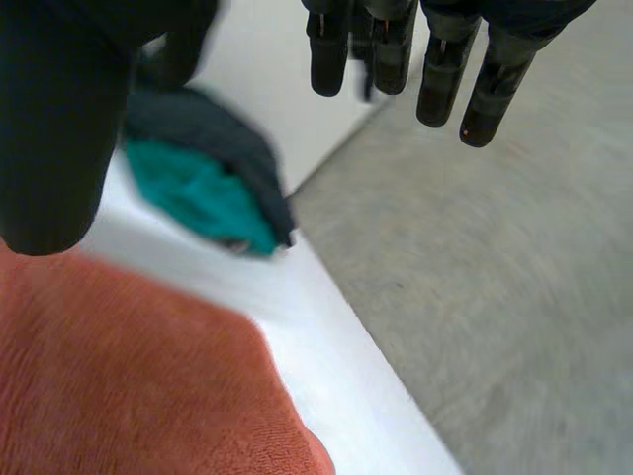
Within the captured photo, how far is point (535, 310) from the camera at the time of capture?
22.87 inches

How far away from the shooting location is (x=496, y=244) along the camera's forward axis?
2.116ft

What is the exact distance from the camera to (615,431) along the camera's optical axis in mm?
487

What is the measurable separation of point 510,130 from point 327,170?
1.290ft

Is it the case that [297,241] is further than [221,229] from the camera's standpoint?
Yes

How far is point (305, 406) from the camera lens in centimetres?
37.4

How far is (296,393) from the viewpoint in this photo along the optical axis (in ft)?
1.246

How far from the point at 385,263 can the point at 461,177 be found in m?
0.214

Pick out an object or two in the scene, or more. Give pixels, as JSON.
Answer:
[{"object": "orange cloth", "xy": [129, 386]}]

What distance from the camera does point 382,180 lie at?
2.696 feet

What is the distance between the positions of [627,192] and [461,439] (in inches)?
17.29

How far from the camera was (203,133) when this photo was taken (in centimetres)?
50.6

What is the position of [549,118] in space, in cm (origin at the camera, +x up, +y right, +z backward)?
(19.9, 40.6, -66.4)

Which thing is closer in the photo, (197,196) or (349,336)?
(197,196)

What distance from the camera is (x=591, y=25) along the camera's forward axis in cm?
67.5

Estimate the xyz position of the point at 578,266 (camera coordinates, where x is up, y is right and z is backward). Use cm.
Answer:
(-4.8, 39.0, -56.9)

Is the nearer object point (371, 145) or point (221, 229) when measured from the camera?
point (221, 229)

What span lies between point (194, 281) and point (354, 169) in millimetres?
560
